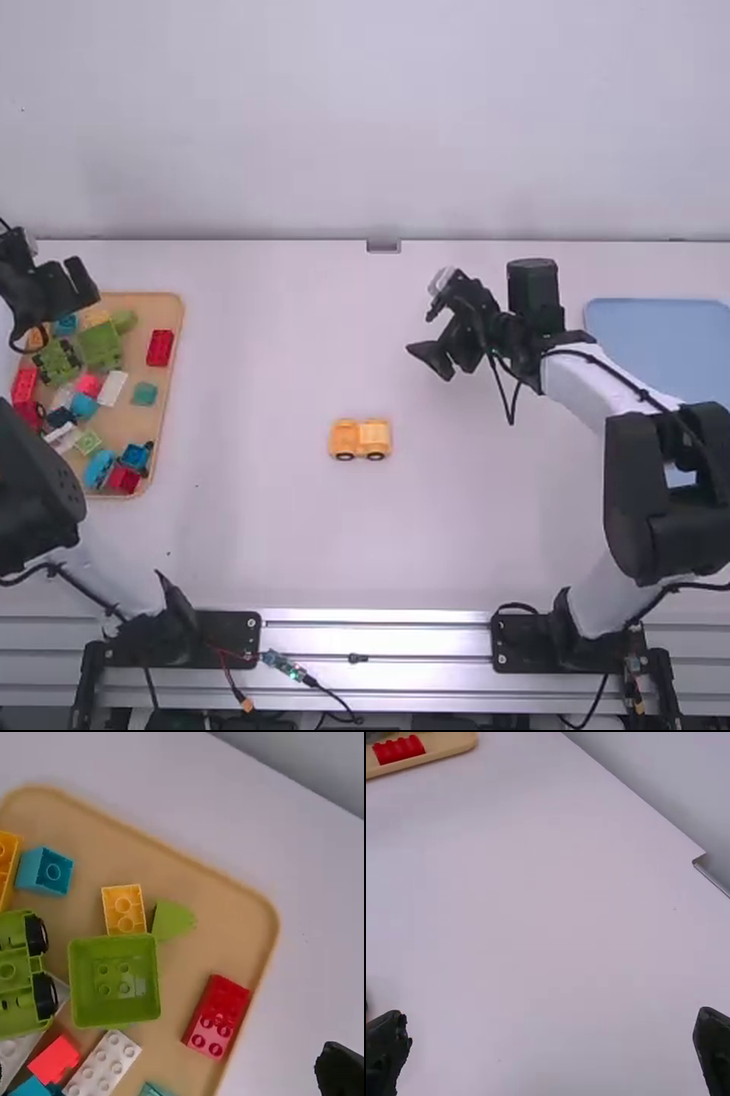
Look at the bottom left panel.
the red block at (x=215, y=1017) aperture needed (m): 0.041
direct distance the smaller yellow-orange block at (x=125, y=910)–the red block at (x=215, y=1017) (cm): 11.5
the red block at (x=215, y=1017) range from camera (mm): 274
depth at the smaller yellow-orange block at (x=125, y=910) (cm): 27.3
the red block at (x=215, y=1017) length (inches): 2.5
